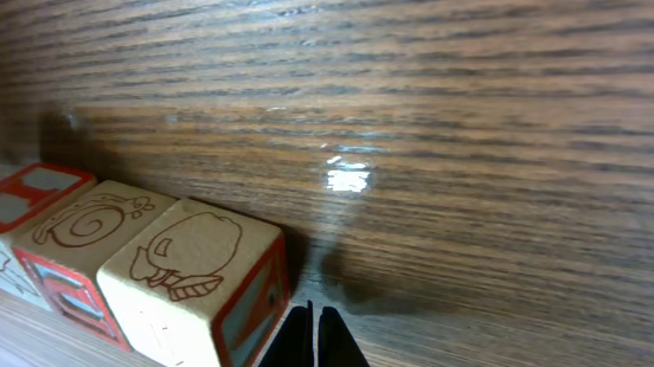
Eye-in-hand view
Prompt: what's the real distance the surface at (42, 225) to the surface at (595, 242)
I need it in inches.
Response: roughly 4.7 in

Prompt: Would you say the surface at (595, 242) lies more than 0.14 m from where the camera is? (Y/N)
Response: N

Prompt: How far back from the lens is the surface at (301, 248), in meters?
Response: The camera is 0.093 m from the surface at (301, 248).

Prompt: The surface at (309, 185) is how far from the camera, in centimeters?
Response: It's roughly 8.1 cm from the lens.

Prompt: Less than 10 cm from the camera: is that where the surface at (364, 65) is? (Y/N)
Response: Y

